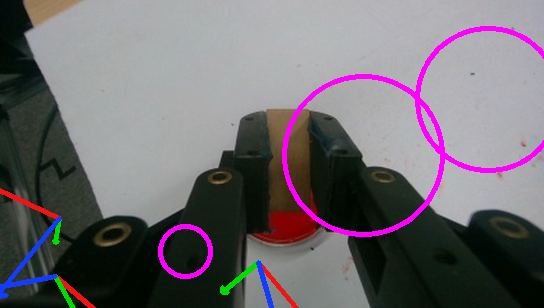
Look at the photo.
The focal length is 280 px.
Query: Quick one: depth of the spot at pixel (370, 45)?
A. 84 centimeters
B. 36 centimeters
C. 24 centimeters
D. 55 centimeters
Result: C
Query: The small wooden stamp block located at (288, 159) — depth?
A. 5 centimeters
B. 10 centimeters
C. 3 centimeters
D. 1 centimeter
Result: B
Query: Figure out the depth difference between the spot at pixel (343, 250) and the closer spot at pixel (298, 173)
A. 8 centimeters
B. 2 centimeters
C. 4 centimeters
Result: A
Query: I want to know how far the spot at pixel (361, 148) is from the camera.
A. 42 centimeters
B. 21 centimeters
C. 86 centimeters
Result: B
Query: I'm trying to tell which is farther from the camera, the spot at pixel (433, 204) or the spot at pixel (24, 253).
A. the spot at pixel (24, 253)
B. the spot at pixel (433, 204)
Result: A
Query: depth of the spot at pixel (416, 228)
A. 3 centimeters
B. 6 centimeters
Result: B
